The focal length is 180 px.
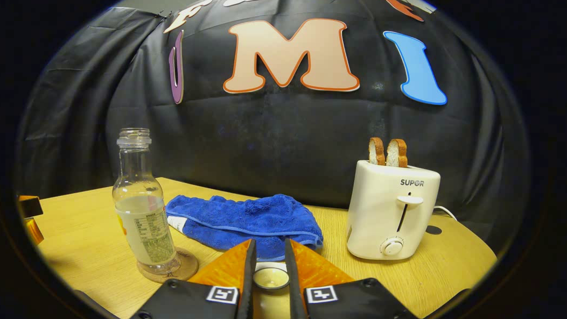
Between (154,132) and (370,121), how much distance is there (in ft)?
2.66

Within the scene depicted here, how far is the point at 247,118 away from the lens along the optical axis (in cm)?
46.7

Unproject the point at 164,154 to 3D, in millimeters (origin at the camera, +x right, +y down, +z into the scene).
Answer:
(-502, -33, 598)

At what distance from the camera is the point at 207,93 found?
47.8cm

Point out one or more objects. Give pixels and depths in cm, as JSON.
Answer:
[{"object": "teacup lid", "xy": [270, 278], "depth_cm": 9.5}]

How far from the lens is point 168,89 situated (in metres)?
0.53

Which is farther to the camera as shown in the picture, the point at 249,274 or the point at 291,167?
the point at 291,167

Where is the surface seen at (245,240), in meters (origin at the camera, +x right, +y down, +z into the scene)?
(-0.060, 0.146, 0.240)

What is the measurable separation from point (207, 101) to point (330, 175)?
45.5 cm

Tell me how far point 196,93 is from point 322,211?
58.5 centimetres

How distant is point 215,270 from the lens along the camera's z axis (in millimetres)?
78

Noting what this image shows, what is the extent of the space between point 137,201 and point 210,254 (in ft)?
0.53

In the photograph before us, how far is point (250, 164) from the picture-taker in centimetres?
50.5

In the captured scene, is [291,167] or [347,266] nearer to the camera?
[347,266]

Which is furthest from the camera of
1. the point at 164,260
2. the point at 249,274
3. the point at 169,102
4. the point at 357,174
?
the point at 169,102

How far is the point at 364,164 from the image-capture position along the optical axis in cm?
26.1

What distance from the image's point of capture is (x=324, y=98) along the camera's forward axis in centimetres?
40.5

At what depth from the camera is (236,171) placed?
525 mm
